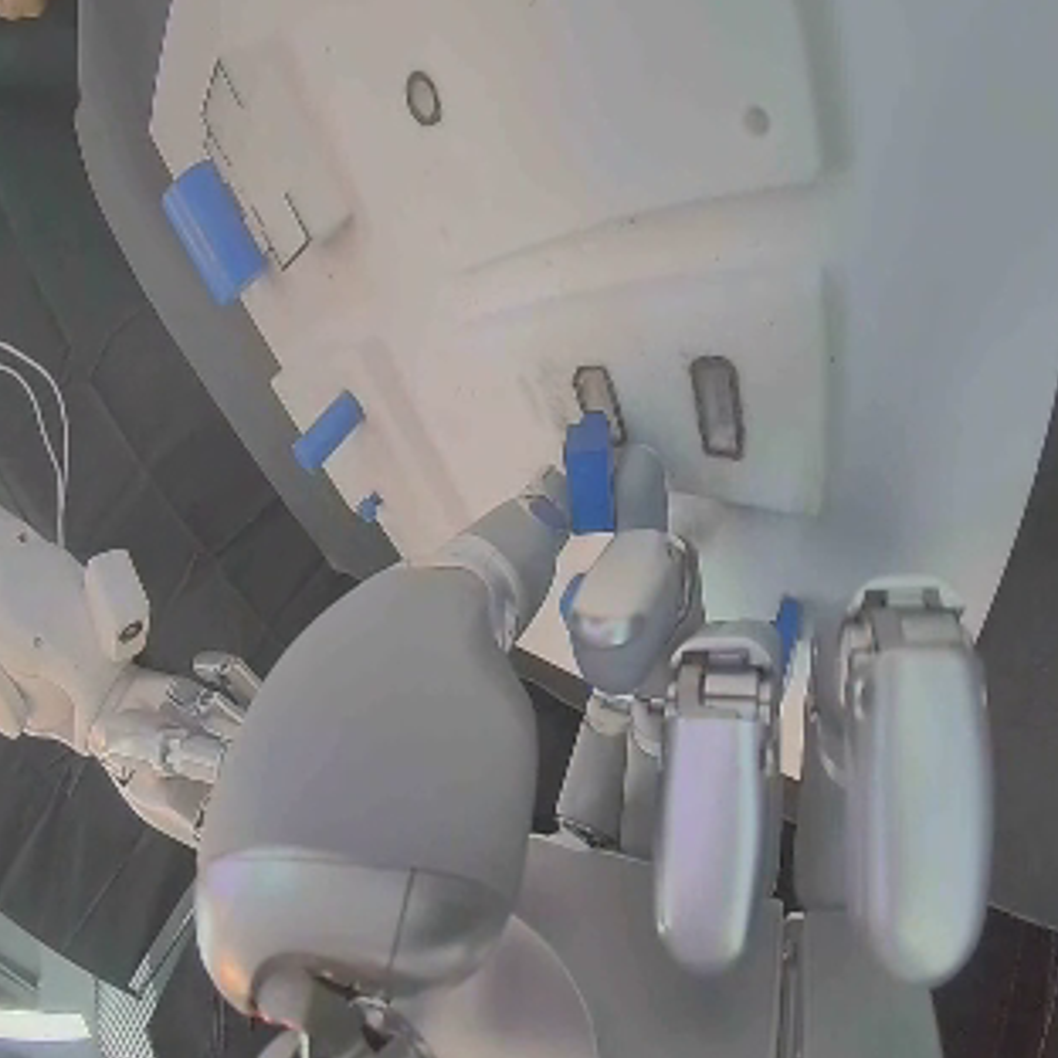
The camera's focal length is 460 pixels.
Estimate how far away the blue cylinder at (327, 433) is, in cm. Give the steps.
Physical size ≈ 3.8 cm
Edges: (299, 462), (359, 402)
Apparent size = √((359 − 299)² + (462 − 402)²) = 85 px
Depth = focal length × physical size ÷ apparent size = 460 × 3.8 ÷ 85 = 20.6 cm
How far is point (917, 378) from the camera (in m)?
0.08
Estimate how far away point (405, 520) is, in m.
0.28
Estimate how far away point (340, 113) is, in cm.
11.3
